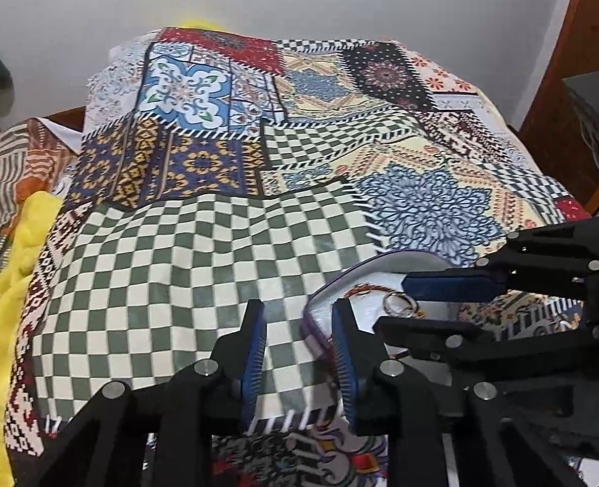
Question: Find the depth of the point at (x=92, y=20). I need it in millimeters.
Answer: Its depth is about 757 mm.

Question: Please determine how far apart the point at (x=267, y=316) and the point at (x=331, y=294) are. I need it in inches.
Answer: ~1.8 in

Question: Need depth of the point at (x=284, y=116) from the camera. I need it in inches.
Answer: Somewhere near 16.1 in.

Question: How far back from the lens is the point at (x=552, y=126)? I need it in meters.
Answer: 1.354 m.

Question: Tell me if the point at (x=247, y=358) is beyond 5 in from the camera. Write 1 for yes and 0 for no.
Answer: 0

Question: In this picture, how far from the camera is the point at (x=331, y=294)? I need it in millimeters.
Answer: Approximately 175 mm.

